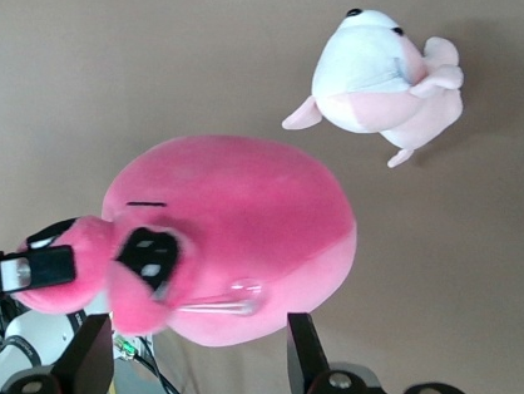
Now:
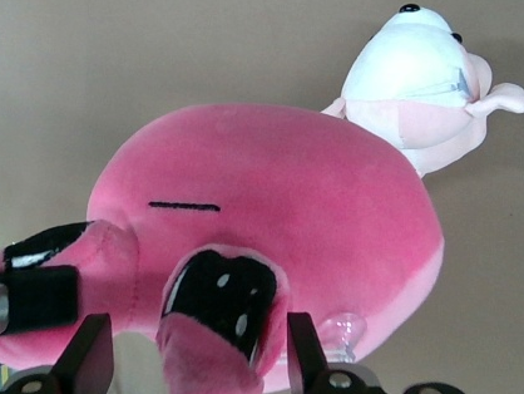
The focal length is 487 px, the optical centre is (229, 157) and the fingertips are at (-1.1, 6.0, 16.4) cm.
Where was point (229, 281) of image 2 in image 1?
[151, 245]
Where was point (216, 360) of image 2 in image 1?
[129, 287]
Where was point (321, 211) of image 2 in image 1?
[234, 207]
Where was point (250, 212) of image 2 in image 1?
[184, 207]
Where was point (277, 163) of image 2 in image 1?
[209, 175]
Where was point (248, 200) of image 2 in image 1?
[185, 199]
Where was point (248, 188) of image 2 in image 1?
[187, 192]
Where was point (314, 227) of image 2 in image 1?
[226, 218]
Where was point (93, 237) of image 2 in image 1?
[80, 226]
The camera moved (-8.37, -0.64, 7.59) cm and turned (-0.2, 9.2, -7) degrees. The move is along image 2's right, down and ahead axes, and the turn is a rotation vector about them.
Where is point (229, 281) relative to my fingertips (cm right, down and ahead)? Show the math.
In image 1: (151, 245)
Lens distortion: small
Without the rotation = (151, 245) rotated by (0.2, -9.2, 7) degrees = (58, 231)
Shift in x = 58 - 229 = -171 px
Pixels from centre = 58 - 229 = -171 px
Depth = (focal length × move right - pixels from centre × move ahead) / shift = (487 × (-8.37) - (-171) × 7.59) / (-171) = (-4076.19 - (-1297.89)) / (-171) = -2778.3 / (-171) = 16.2 cm
Right of the camera = (x - centre x) × depth / focal length = (229 - 229) × 16.2 / 487 = 0.0 cm
Down from the camera = (y - centre y) × depth / focal length = (281 - 157) × 16.2 / 487 = 4.1 cm
Offset = (right, down, depth) - fingertips = (0.0, 4.1, 16.2) - (-1.1, 6.0, 16.4) = (1.1, -1.9, -0.2) cm
Would the fingertips close on that exact spot? maybe
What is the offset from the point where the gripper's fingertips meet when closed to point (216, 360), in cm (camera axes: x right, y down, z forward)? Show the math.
In image 1: (129, 287)
Lens distortion: small
Without the rotation = (129, 287) rotated by (0.2, -9.2, 7) degrees = (28, 273)
Shift in x = 28 - 216 = -188 px
Pixels from centre = 28 - 229 = -201 px
Depth = (focal length × move right - pixels from centre × move ahead) / shift = (487 × (-8.37) - (-201) × 7.59) / (-188) = (-4076.19 - (-1525.59)) / (-188) = -2550.6 / (-188) = 13.6 cm
Right of the camera = (x - centre x) × depth / focal length = (216 - 229) × 13.6 / 487 = -0.4 cm
Down from the camera = (y - centre y) × depth / focal length = (360 - 157) × 13.6 / 487 = 5.7 cm
Offset = (right, down, depth) - fingertips = (-0.4, 5.7, 13.6) - (-1.1, 6.0, 16.4) = (0.7, -0.3, -2.8) cm
Would the fingertips close on that exact spot? maybe
